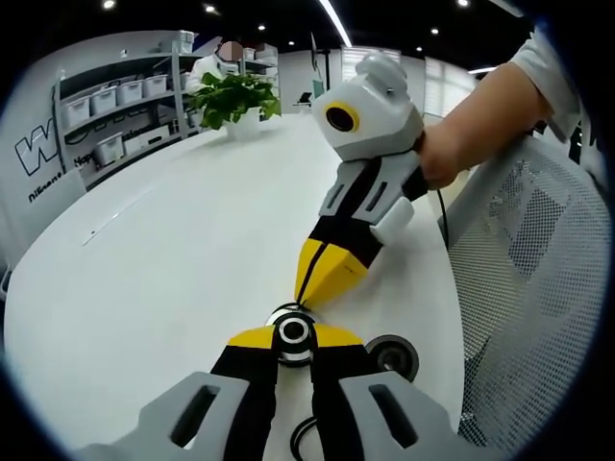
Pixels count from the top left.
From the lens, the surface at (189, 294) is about 16.5 cm away.
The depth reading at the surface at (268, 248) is 21.6 cm.
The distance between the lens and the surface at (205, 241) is 22.7 cm.
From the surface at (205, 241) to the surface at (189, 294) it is 7.9 cm.
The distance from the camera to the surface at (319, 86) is 165.9 cm.
